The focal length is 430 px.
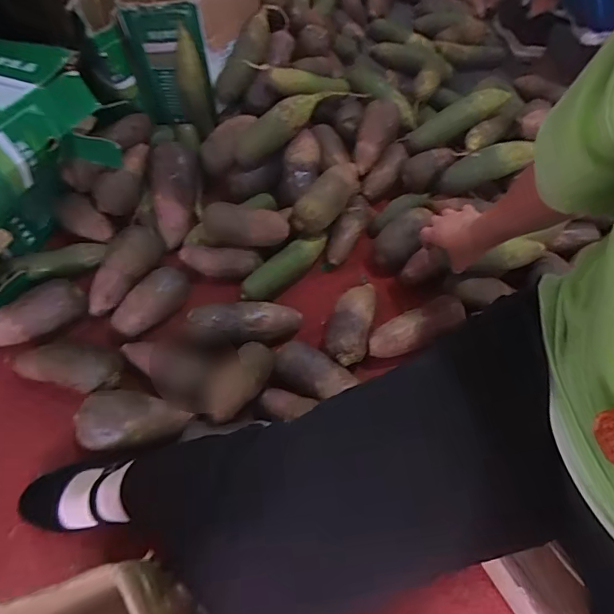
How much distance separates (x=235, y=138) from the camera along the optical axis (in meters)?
0.814

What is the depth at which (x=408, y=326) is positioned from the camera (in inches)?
27.05

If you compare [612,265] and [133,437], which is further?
[133,437]

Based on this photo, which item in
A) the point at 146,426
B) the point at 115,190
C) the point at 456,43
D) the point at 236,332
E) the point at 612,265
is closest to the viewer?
the point at 612,265

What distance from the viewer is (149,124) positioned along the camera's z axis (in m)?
0.859

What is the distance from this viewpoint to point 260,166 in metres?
0.826

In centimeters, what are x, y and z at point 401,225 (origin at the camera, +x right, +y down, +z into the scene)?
(17.1, -14.6, 78.0)

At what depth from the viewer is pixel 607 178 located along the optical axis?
309mm

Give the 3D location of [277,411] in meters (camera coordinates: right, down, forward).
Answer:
(-0.042, 0.150, 0.618)

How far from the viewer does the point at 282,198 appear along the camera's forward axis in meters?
0.822

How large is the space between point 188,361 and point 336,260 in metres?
0.319

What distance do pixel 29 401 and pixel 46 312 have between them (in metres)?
0.144

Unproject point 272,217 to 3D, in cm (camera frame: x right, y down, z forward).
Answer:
(-6.0, -15.4, 74.7)

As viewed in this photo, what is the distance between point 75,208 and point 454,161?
709mm

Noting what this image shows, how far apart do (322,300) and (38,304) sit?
1.519 feet

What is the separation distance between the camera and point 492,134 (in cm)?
82.7

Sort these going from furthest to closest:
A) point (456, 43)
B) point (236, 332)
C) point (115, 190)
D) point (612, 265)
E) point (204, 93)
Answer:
point (456, 43)
point (204, 93)
point (115, 190)
point (236, 332)
point (612, 265)

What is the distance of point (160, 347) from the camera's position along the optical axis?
2.201 ft

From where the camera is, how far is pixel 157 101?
86.5cm

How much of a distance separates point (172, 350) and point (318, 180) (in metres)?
0.391

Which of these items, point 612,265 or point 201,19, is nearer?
point 612,265

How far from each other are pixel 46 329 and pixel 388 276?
1.918 feet
